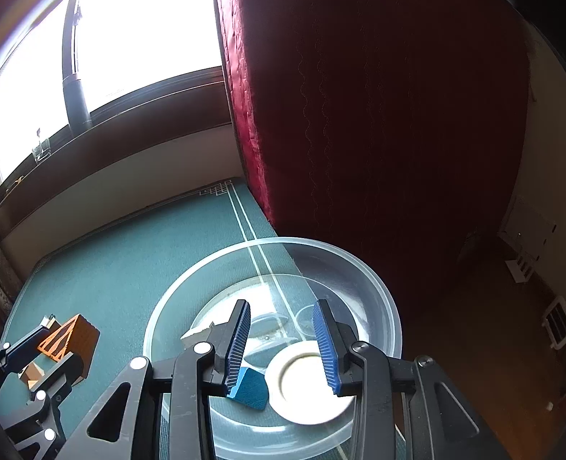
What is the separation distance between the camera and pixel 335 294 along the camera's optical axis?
21.9 cm

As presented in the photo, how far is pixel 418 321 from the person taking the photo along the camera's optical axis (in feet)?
2.63

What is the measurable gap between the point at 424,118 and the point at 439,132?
6.6cm

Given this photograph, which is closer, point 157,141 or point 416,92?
point 416,92

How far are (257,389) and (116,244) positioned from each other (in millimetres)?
425

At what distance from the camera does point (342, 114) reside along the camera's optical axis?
28.0 centimetres

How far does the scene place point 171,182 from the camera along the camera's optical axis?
20.03 inches

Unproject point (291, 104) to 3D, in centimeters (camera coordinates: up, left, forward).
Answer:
(16.9, -1.1, 26.2)

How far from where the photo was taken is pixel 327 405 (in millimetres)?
113

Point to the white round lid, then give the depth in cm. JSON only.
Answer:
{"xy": [309, 385], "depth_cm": 12.9}

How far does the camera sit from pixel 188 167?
507mm

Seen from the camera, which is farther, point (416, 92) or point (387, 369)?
point (416, 92)

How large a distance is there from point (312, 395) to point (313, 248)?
0.15 meters

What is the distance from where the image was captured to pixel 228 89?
0.37 meters

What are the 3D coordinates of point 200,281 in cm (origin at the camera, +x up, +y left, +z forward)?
(-5.6, 9.4, 23.2)

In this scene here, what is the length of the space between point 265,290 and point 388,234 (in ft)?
1.07

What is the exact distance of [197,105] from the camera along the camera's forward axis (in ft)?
1.42

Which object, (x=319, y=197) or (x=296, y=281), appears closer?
(x=296, y=281)

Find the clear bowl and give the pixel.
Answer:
(386, 312)
